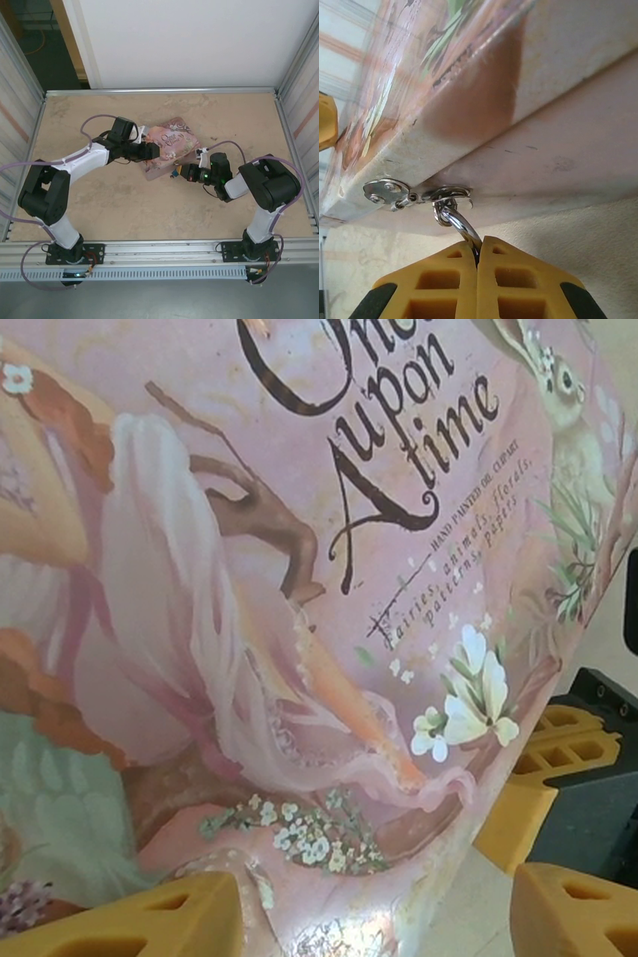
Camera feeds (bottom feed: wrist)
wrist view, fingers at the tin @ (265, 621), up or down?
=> up
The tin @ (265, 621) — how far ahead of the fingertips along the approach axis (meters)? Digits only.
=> 0.031
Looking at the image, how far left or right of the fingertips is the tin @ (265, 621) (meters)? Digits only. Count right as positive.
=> -0.019
